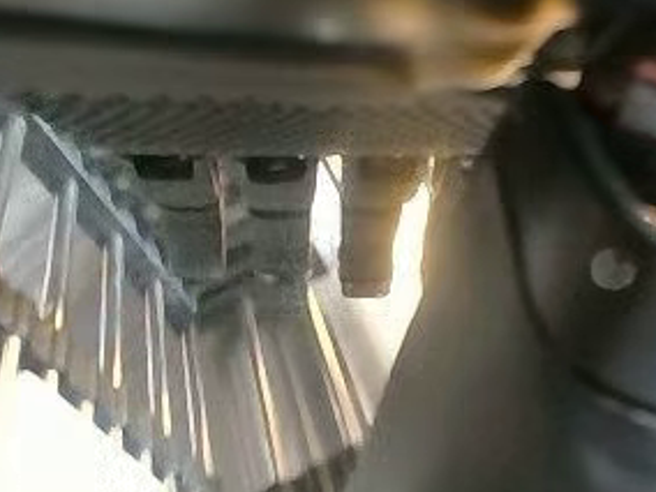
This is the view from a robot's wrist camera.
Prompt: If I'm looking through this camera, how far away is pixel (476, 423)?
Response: The camera is 5.7 cm from pixel (476, 423).

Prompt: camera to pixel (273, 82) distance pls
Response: Roughly 6.4 cm.

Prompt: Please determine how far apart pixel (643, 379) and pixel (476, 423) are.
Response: Best guess: 1.4 cm.

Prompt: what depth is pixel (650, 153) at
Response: Maybe 5.2 cm.

